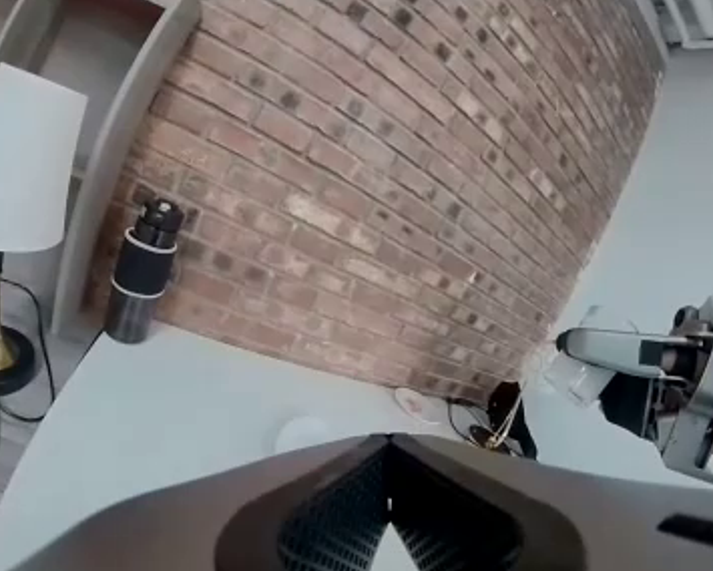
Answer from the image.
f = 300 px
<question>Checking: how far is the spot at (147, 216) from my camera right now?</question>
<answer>About 16.9 inches from the camera.</answer>
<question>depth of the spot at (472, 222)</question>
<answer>Looks like 29.9 inches.</answer>
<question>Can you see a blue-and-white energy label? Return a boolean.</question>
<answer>false</answer>
